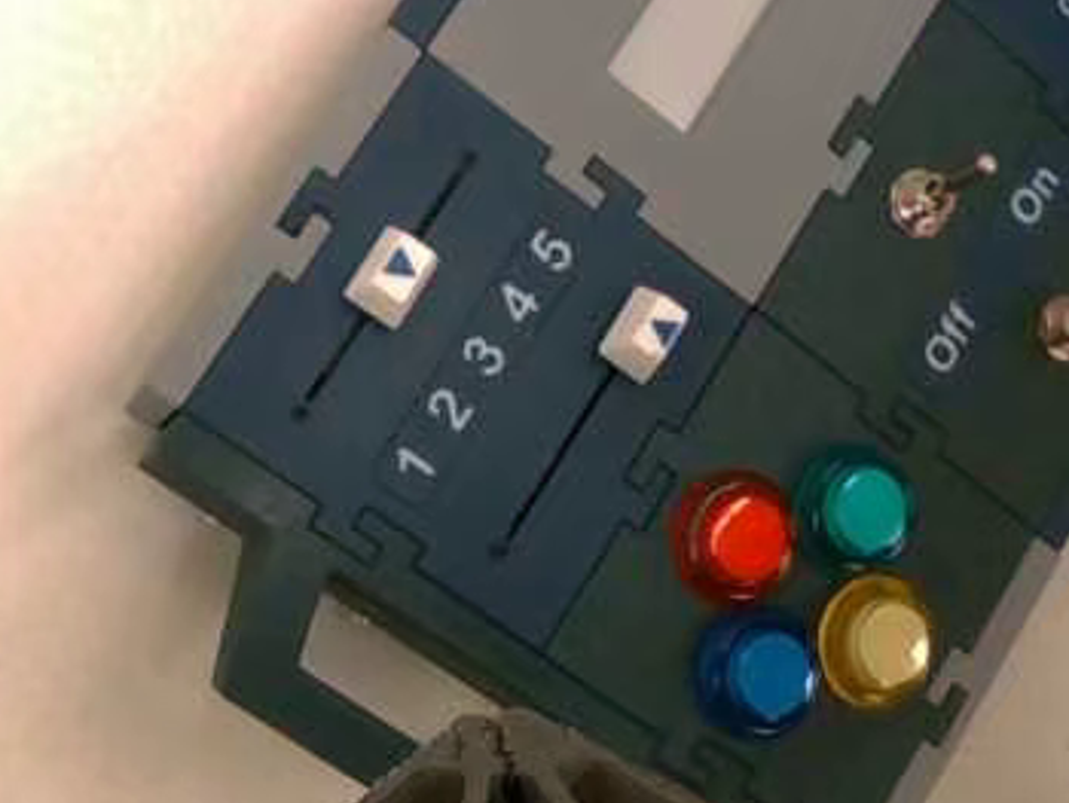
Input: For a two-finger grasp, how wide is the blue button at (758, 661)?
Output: Roughly 2.9 cm.
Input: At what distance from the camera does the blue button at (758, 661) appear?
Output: It's roughly 31.2 cm from the lens.
